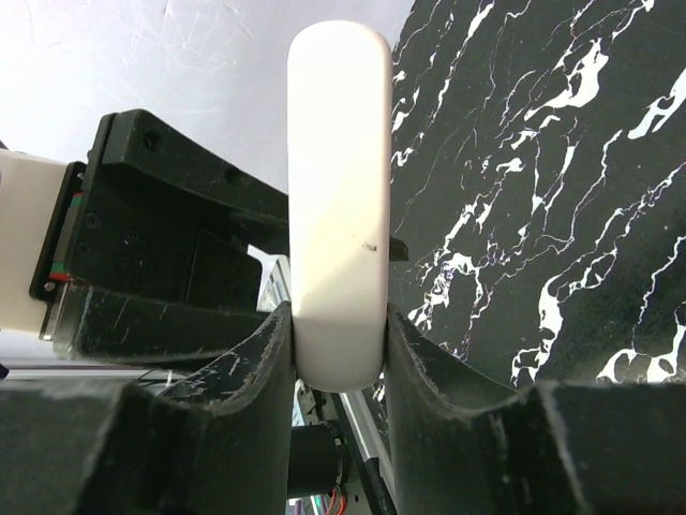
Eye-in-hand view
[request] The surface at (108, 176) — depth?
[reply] 14.3 cm
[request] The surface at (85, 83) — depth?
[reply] 42.1 cm
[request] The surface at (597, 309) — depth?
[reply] 22.5 cm
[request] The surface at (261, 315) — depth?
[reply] 16.4 cm
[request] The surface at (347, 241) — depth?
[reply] 11.6 cm
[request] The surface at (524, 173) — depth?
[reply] 27.8 cm
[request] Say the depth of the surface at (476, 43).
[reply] 33.4 cm
